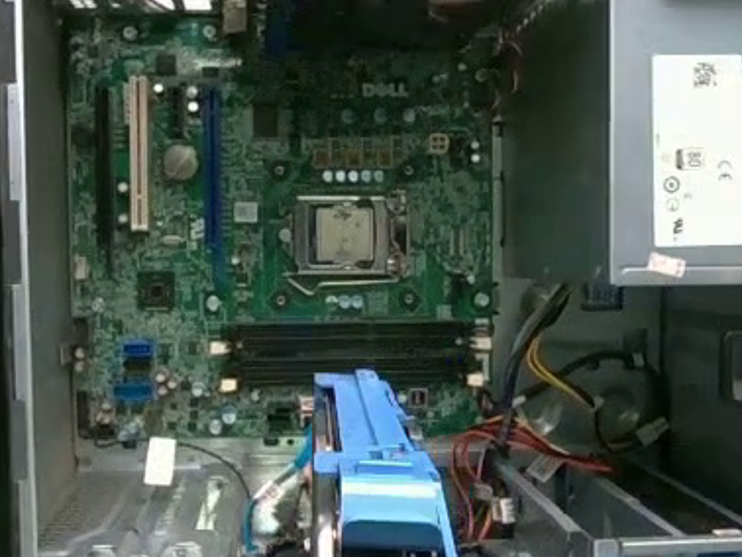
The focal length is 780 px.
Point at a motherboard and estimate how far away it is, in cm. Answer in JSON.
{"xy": [279, 204], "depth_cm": 44.9}
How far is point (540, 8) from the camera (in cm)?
38.9
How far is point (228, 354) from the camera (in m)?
0.45
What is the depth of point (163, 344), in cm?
44.9
